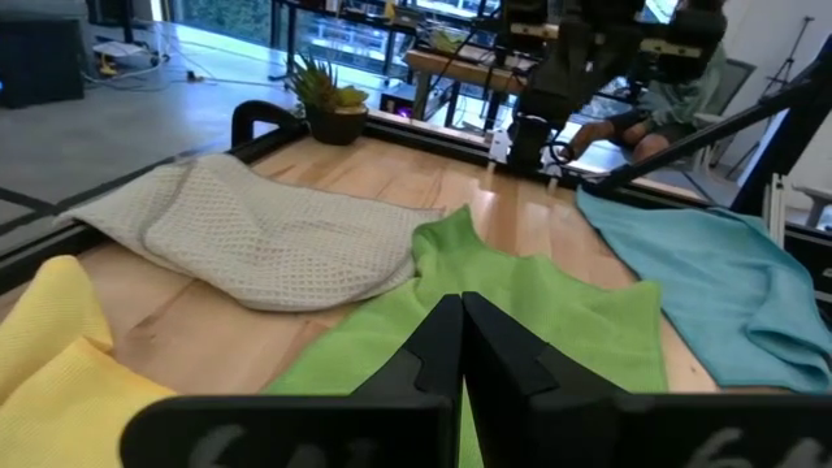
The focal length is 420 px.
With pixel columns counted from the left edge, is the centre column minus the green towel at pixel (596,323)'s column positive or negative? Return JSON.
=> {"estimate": "negative"}
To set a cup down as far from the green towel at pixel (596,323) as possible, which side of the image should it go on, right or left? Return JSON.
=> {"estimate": "left"}
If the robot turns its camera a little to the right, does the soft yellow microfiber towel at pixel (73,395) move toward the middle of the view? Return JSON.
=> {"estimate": "no"}
